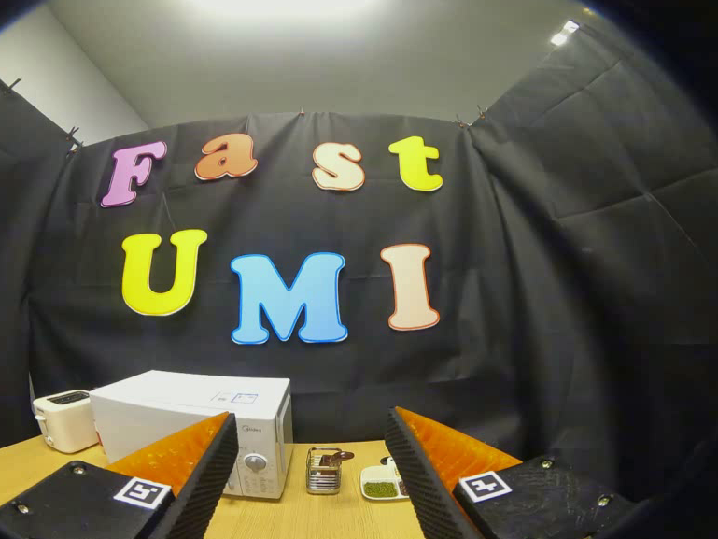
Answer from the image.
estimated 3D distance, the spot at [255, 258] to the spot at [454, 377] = 76.0 centimetres
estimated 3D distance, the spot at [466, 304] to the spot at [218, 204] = 90.1 centimetres
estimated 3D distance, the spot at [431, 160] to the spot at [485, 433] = 113.3 centimetres
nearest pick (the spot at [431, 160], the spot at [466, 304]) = the spot at [466, 304]
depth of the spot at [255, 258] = 87.1 centimetres
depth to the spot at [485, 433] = 77.7 centimetres
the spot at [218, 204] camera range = 89.3 centimetres
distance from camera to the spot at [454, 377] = 85.9 centimetres
